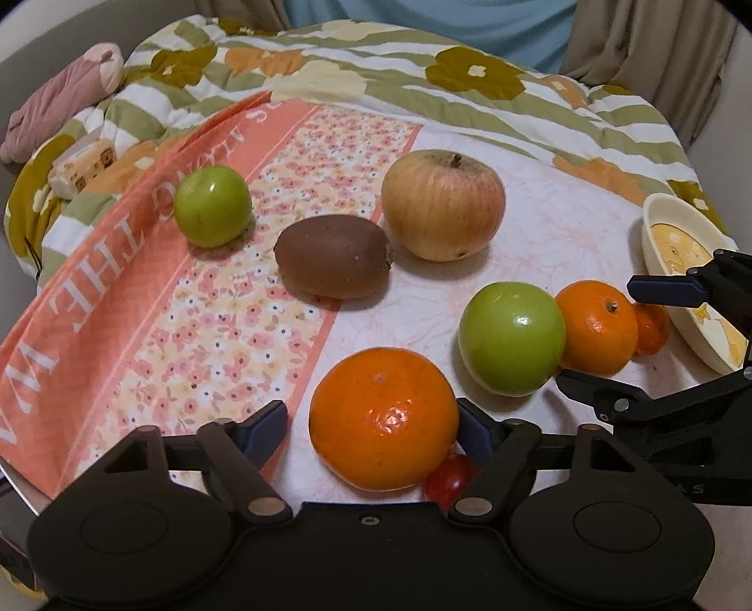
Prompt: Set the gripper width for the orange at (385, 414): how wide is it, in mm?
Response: About 58 mm.

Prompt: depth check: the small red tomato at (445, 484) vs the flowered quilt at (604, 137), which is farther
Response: The flowered quilt.

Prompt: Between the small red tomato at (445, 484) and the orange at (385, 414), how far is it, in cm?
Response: About 4.2 cm.

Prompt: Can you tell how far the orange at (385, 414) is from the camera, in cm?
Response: About 12.2 cm.

